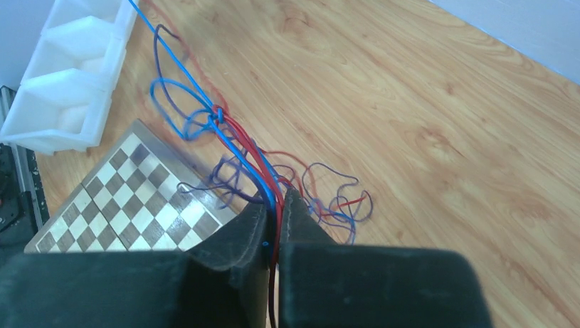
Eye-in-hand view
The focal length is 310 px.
What's the z-distance of pixel (262, 78) from the camera? Answer in centimetres. Format: JSON
=> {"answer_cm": 49.1}
the depth at pixel (22, 197)? Answer in centimetres. Format: JSON
=> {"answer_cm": 57.6}
What depth does the camera see pixel (174, 123) at? Answer in centimetres. Format: JSON
=> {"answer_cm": 52.0}
Can you tell how far pixel (419, 53) is from the camera? Answer in centimetres. Format: JSON
=> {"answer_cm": 41.5}
So how far away from us is pixel (40, 125) in this picture? Answer in centimetres. Format: JSON
=> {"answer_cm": 59.3}
Who's closer to the camera, pixel (482, 209) or pixel (16, 20)? Format: JSON
=> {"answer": "pixel (482, 209)"}
Judging from the image, how far is pixel (174, 123) from pixel (22, 197)? Answer in centimetres. Format: JSON
=> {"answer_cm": 34.6}
Taking depth into account, what's the distance between pixel (16, 20) and pixel (40, 125)? Answer in centimetres. Format: JSON
=> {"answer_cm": 28.6}
